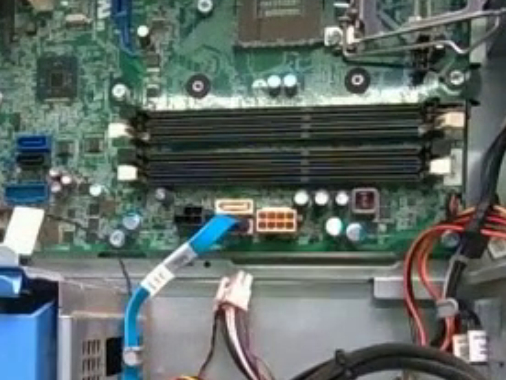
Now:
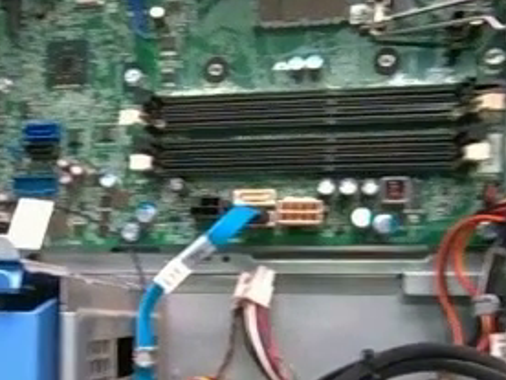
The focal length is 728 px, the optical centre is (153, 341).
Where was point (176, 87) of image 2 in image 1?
[161, 102]
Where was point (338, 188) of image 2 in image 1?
[312, 198]
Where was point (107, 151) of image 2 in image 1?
[95, 161]
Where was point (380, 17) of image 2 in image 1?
[351, 39]
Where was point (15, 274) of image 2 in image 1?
[16, 280]
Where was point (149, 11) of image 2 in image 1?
[135, 30]
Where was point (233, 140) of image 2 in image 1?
[214, 152]
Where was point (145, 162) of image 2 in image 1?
[131, 173]
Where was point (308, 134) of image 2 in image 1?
[285, 148]
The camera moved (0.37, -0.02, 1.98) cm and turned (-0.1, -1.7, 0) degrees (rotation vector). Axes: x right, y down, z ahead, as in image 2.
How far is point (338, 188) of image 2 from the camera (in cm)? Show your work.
Match in image 1: (312, 198)
Lens distortion: small
With the camera's turn undone = (312, 198) rotated by (0.1, 1.7, 0) degrees = (335, 196)
Shift in y = 196 - 188 = 8 px, too small to triangulate
Depth ≈ 32.1 cm
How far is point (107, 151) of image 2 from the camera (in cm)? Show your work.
Match in image 1: (95, 161)
Lens distortion: small
With the camera's turn undone = (95, 161) rotated by (0.1, 1.7, 0) degrees = (117, 160)
Shift in x = 117 - 107 = 10 px
Pixels from centre = 117 - 153 = -36 px
Depth = (focal length * move right - pixels from centre * move ahead) / shift = (728 * 0.37 - (-36) * 1.98) / 10 = (269.36 - (-71.28)) / 10 = 340.64 / 10 = 34.1 cm
